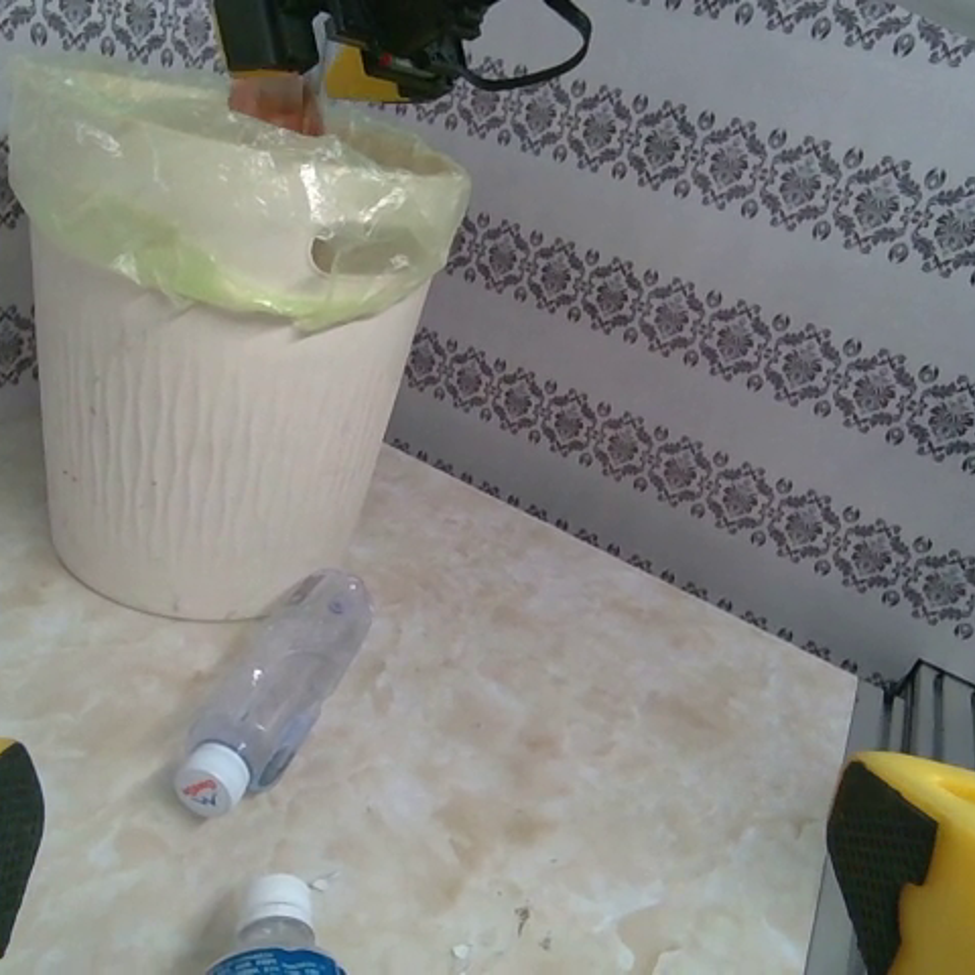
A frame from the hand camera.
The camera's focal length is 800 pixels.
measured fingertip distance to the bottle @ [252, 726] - 332 mm
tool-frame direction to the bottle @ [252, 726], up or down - down
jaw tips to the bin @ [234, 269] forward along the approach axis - 332 mm
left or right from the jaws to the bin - left
